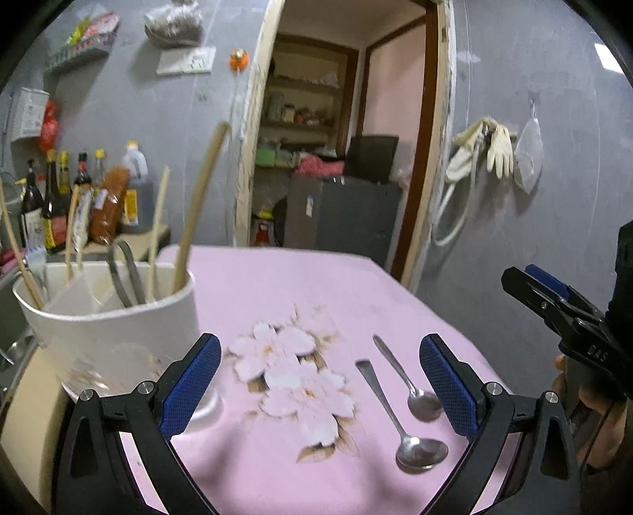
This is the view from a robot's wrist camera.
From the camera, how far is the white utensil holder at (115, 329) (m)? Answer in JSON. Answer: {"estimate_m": 0.095}
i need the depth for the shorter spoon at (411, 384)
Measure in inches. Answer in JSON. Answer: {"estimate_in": 9.2}
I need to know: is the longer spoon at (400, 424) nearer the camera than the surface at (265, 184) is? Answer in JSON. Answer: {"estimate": true}
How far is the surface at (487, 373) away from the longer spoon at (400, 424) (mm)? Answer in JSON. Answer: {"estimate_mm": 157}
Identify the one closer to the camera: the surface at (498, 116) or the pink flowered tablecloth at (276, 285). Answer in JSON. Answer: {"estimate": "pink flowered tablecloth at (276, 285)"}
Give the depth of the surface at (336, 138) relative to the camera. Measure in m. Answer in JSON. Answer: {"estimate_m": 1.850}
